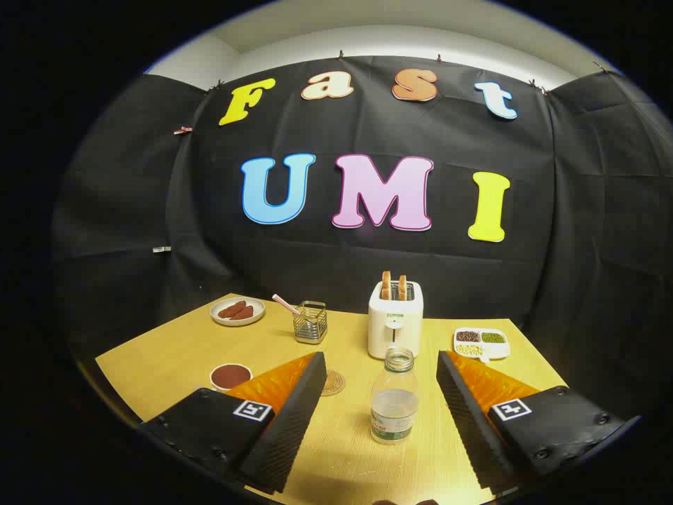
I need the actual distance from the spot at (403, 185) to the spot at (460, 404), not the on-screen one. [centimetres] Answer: 79.9
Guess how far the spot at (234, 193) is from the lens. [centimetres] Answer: 94.7
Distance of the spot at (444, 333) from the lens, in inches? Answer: 22.7
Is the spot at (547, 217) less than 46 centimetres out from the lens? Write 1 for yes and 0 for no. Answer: 0
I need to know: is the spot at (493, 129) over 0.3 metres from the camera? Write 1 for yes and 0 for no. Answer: 1
